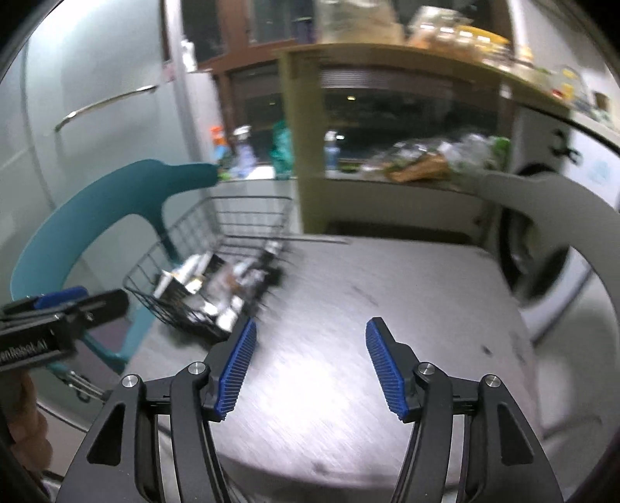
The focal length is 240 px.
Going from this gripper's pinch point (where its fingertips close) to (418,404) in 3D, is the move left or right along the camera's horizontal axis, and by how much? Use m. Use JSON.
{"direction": "right", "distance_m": 0.036}

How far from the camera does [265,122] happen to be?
1004 mm

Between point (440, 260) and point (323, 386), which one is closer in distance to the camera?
point (323, 386)

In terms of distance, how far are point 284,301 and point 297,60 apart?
53.9 cm

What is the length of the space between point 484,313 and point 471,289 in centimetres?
5.6

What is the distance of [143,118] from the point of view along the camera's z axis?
2.012 feet

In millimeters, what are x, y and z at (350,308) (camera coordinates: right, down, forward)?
(66, 75, 370)

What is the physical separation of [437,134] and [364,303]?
3.077 ft

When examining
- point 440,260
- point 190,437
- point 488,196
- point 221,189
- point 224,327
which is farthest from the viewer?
point 221,189

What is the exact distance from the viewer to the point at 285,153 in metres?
0.917

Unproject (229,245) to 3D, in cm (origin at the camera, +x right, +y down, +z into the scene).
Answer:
(-18.0, -3.4, 52.1)

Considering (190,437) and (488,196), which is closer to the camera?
(190,437)

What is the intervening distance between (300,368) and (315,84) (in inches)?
29.70

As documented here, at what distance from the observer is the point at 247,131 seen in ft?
3.332

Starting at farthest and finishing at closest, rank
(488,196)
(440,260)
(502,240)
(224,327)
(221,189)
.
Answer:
(221,189) > (502,240) > (440,260) > (488,196) > (224,327)

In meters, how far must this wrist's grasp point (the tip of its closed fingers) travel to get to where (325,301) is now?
0.259

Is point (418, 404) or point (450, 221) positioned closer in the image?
point (418, 404)

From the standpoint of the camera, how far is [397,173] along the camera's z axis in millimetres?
927

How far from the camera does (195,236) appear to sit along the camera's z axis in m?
1.085

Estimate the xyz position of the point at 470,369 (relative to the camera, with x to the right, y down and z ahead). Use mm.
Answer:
(230, 156, 257)

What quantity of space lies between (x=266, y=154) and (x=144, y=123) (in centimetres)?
62.7

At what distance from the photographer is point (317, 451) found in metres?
0.210

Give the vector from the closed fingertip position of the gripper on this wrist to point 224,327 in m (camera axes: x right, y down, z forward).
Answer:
(-0.102, 0.043, 0.136)

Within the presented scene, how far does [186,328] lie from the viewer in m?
0.355

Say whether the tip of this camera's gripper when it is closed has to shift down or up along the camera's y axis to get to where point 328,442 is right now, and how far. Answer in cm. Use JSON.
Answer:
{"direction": "down", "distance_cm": 17.6}

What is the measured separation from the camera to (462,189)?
83.2 centimetres

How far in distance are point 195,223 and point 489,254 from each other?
1.170 metres
